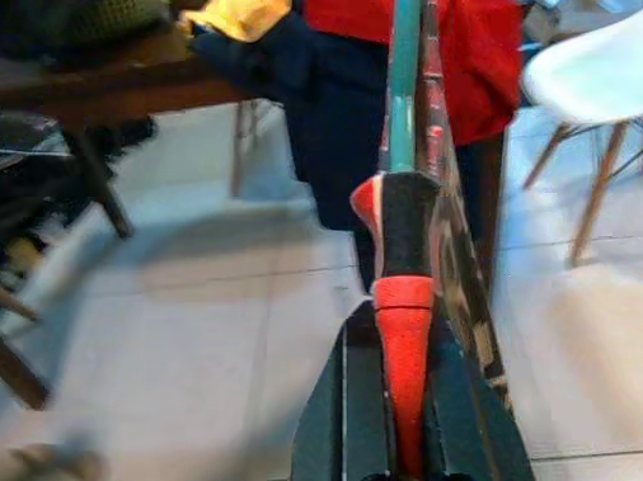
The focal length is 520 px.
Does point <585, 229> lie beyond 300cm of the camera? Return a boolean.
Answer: False
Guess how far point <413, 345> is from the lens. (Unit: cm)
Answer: 7.7
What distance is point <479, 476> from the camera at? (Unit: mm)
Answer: 62
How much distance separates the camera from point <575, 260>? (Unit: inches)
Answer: 43.0
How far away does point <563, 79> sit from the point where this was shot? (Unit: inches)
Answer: 38.9
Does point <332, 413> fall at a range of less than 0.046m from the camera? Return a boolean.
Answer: False
